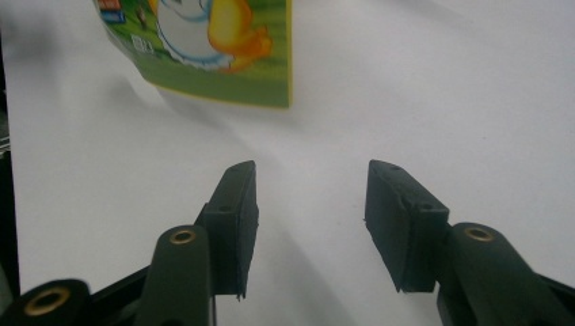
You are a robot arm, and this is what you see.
(1) Tell me the distance from the viewpoint to the spot at [316, 162]. Measure in mm. Number only.
Solution: 173
(2) Tell me how far into the scene the spot at [49, 128] sits, measured from the camera. Measure in mm. Number only.
Solution: 194
(3) Depth of the spot at [471, 29] from the viewer (mm)? Number only.
Solution: 265
(4) How far away from the viewer does the spot at [84, 285] sit (mm)? Number only.
Solution: 58
